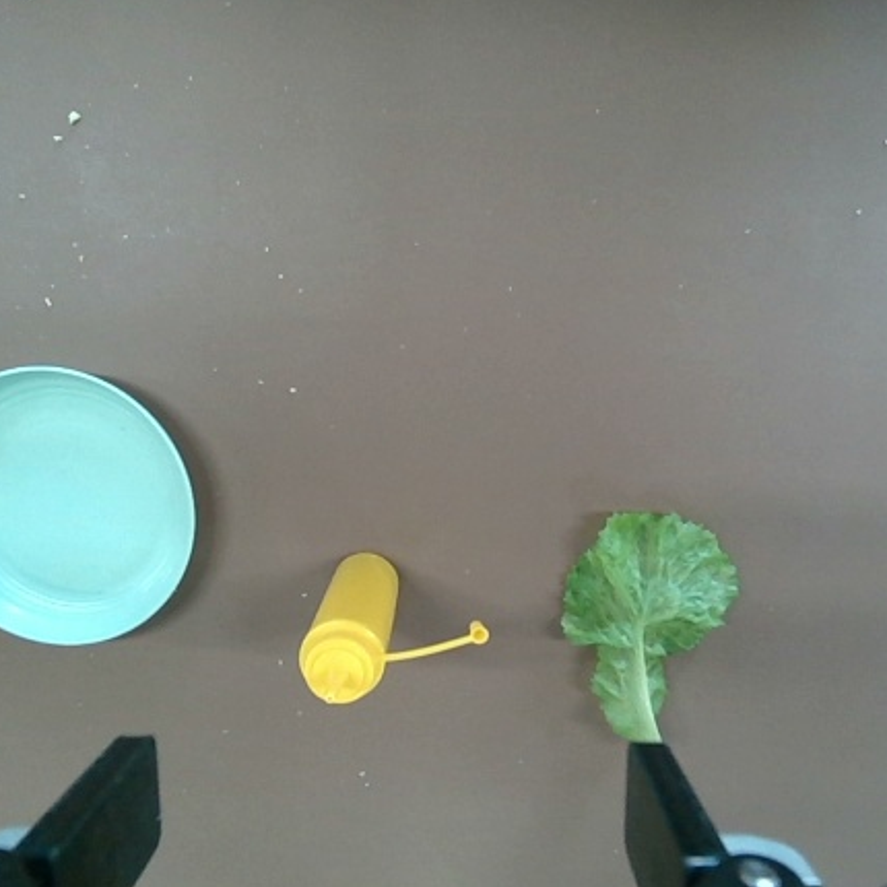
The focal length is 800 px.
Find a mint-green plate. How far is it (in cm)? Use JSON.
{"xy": [56, 506], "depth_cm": 57.0}
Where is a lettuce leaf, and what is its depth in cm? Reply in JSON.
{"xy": [650, 588], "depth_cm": 55.7}
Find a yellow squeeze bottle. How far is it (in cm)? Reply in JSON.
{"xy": [345, 650], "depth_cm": 42.5}
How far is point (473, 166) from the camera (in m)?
0.52
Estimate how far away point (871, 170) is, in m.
0.51
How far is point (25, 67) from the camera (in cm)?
52.0
